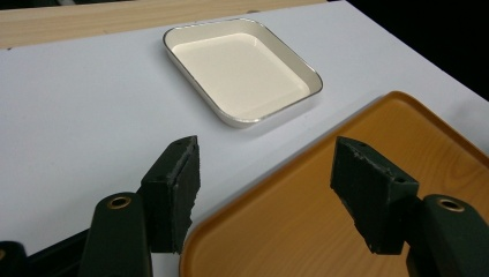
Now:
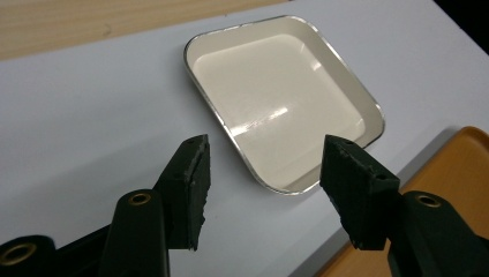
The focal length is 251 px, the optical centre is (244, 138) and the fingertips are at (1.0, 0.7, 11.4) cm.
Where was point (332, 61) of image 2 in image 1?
[279, 47]
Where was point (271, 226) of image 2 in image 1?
[240, 149]
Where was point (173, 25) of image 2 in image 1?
[155, 27]
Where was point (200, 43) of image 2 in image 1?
[175, 34]
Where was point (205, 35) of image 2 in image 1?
[179, 28]
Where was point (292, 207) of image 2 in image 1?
[256, 137]
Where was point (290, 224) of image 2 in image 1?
[255, 148]
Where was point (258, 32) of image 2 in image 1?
[221, 30]
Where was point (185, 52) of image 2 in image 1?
[164, 39]
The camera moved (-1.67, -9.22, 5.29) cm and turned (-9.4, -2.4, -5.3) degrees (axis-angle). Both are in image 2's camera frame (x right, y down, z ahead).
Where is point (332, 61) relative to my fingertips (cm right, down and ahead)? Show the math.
In image 1: (279, 47)
Lens distortion: small
With the camera's turn undone = (279, 47) rotated by (9.4, 2.4, 5.3) degrees = (304, 1)
Shift in y = 1 − 61 = -60 px
Pixels from centre = 1 − 138 = -137 px
Depth = (focal length × move down − pixels from centre × move ahead) / shift = (251 × (-9.22) − (-137) × 5.29) / (-60) = (-2314.22 − (-724.73)) / (-60) = -1589.49 / (-60) = 26.5 cm
Right of the camera = (x − centre x) × depth / focal length = (332 − 244) × 26.5 / 251 = 9.3 cm
Down from the camera = (y − centre y) × depth / focal length = (61 − 138) × 26.5 / 251 = -8.1 cm
Offset = (right, down, depth) − fingertips = (9.3, -8.1, 26.5) − (1.0, 0.7, 11.4) = (8.3, -8.8, 15.1) cm
Is that point where the fingertips would close? no
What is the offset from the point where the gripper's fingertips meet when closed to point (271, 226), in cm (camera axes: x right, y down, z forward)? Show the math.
In image 1: (240, 149)
Lens distortion: small
With the camera's turn undone = (240, 149) rotated by (9.4, 2.4, 5.3) degrees = (251, 108)
Shift in y = 108 − 226 = -118 px
Pixels from centre = 108 − 138 = -30 px
Depth = (focal length × move down − pixels from centre × move ahead) / shift = (251 × (-9.22) − (-30) × 5.29) / (-118) = (-2314.22 − (-158.7)) / (-118) = -2155.52 / (-118) = 18.3 cm
Right of the camera = (x − centre x) × depth / focal length = (271 − 244) × 18.3 / 251 = 2.0 cm
Down from the camera = (y − centre y) × depth / focal length = (226 − 138) × 18.3 / 251 = 6.4 cm
Offset = (right, down, depth) − fingertips = (2.0, 6.4, 18.3) − (1.0, 0.7, 11.4) = (1.0, 5.7, 6.9) cm
Is that point where the fingertips would close? no
